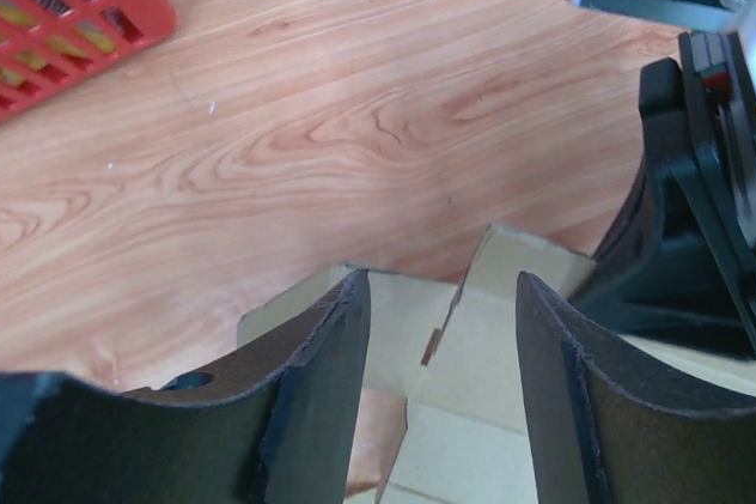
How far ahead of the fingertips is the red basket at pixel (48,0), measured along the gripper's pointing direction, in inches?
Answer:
5.1 inches
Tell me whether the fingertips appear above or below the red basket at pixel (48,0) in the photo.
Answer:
below
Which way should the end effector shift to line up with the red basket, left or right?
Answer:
left
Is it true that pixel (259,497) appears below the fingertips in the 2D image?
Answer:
yes
